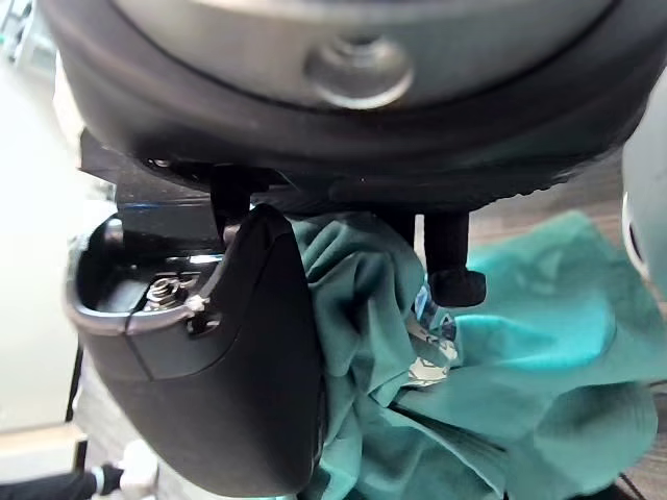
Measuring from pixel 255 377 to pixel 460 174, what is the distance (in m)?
0.07

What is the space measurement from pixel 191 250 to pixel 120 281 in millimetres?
15

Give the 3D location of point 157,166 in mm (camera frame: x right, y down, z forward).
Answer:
(-37, -18, 63)

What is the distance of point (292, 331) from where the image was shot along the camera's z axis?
8.1 centimetres

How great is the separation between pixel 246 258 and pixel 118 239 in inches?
1.13

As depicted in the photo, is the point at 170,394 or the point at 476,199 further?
the point at 476,199

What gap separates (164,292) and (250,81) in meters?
0.04

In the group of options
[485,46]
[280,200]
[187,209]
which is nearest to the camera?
[485,46]

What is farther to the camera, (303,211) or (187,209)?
(303,211)

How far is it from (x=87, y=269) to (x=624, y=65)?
104 mm

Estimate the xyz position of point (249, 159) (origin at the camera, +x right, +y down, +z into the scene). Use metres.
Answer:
(-0.017, -0.018, 0.060)

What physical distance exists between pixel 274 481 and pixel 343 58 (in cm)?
9.4

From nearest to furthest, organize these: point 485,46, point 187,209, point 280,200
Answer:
point 485,46, point 187,209, point 280,200

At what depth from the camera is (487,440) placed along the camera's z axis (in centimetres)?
13.1

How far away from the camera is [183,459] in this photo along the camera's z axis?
7.4 centimetres

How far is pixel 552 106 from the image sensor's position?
5.3 centimetres

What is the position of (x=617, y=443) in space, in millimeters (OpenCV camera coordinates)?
(134, 92, 149)

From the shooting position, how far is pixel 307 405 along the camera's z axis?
0.279 feet

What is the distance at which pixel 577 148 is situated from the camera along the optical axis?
0.207 feet

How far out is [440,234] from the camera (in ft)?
0.41

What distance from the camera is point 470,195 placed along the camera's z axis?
8.8 centimetres

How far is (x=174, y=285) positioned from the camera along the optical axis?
61mm
